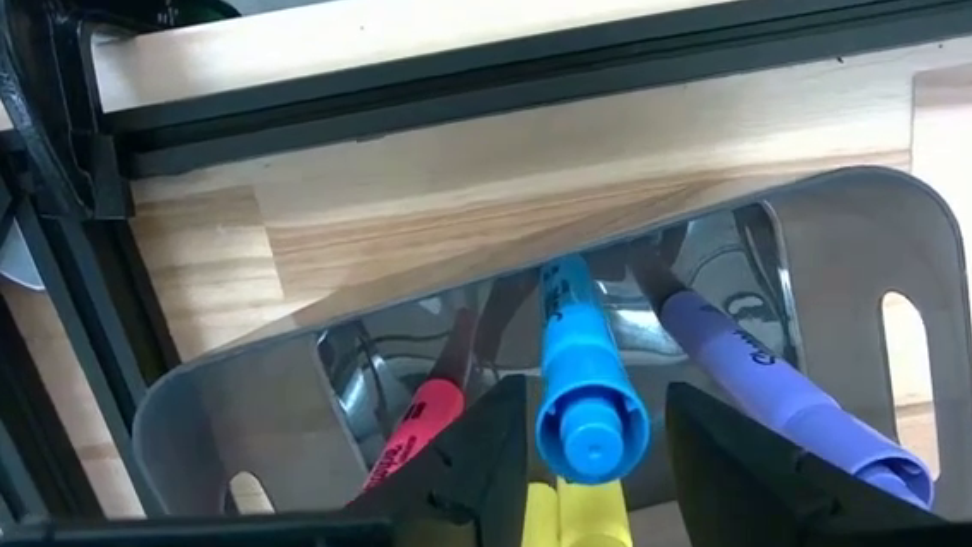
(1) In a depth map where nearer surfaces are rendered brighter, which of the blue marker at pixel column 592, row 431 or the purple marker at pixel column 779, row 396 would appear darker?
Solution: the purple marker
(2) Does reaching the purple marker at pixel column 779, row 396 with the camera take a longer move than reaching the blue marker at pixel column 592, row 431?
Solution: yes
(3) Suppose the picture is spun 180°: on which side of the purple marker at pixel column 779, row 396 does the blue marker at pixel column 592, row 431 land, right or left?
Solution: right
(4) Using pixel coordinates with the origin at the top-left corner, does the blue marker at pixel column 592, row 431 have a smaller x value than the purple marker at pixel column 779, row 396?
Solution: yes
